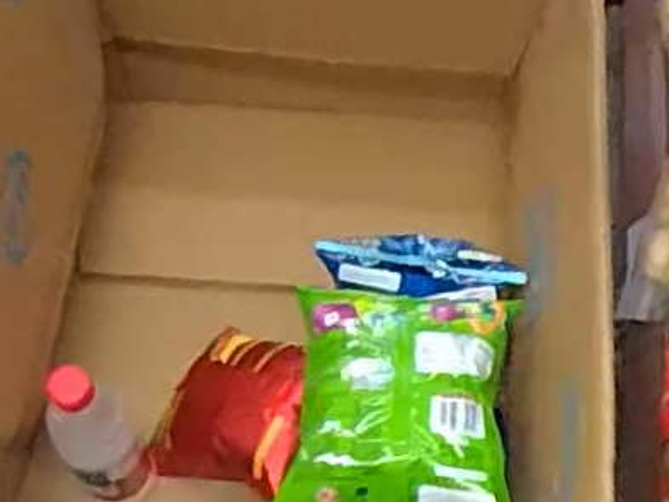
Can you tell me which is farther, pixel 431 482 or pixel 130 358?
pixel 130 358

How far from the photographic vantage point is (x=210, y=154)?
116.7 centimetres

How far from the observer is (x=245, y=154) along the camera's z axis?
116.8cm

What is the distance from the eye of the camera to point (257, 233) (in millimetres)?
1171

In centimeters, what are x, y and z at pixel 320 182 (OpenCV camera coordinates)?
(-1.5, -7.4, 116.3)

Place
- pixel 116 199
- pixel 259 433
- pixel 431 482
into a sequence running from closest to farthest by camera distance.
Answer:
pixel 431 482
pixel 259 433
pixel 116 199

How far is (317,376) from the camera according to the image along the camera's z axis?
2.331 feet

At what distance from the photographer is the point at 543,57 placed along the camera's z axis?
103.3cm

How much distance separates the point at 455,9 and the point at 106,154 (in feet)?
1.34

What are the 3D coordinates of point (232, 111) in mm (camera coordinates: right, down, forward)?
(-111, -151, 1158)

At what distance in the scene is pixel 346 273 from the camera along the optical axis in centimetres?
86.0

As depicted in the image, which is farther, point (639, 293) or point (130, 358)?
point (130, 358)

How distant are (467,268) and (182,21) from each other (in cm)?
40.2

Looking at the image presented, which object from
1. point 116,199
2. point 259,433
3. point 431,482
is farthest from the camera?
point 116,199

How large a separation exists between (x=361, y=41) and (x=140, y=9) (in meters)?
0.22

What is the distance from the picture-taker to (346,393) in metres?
0.70

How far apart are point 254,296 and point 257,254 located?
13.6 centimetres

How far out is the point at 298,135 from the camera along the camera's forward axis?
1164mm

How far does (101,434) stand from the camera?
0.80 m

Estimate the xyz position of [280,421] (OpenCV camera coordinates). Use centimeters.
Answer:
(-4.5, 14.0, 85.1)

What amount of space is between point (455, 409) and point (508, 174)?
0.49 meters

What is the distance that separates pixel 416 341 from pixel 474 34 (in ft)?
1.42

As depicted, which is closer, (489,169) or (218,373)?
(218,373)
